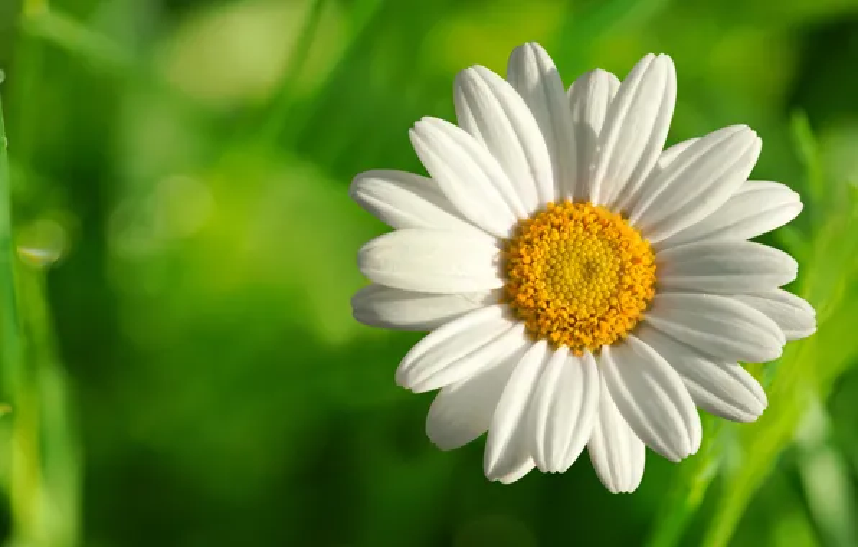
At its longest, the white petal at (546,110) measures roughly 16 mm.
Side to side, the width of the yellow disc floret is about 15 mm.
Edge to edge, the white daisy spans 44 mm.
